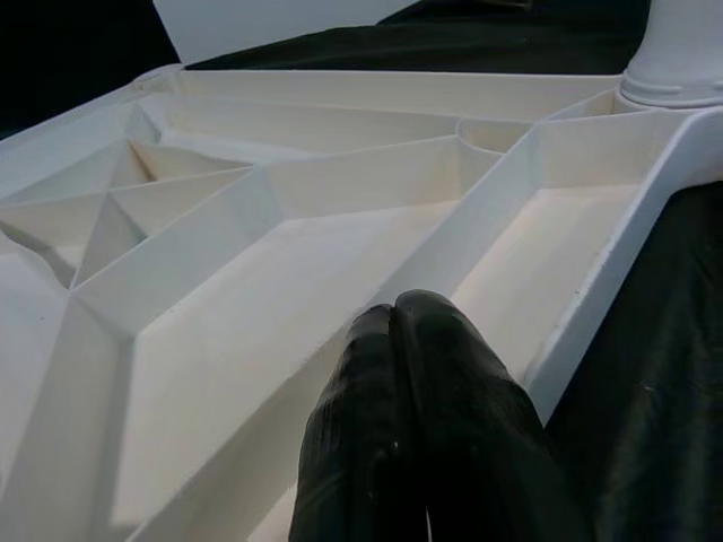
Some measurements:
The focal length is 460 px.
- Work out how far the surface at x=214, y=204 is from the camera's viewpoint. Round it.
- approx. 19 cm
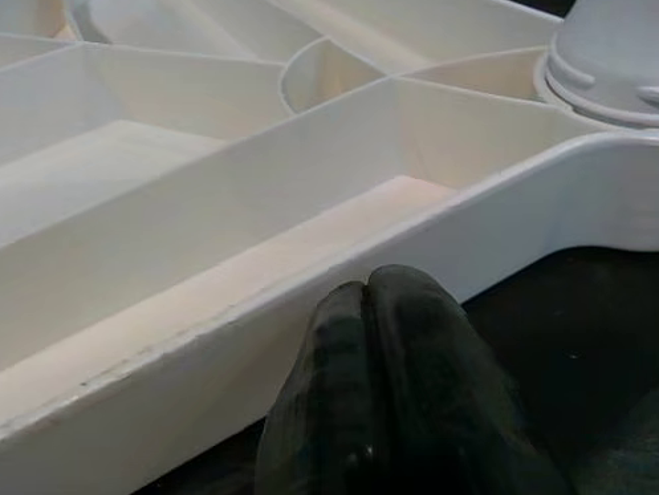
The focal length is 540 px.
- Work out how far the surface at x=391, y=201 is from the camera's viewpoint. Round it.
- approx. 15 cm
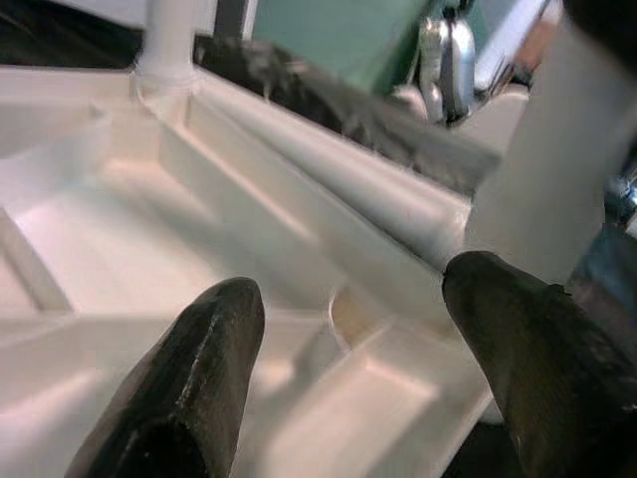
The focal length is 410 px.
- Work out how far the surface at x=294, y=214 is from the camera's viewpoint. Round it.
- approx. 21 cm
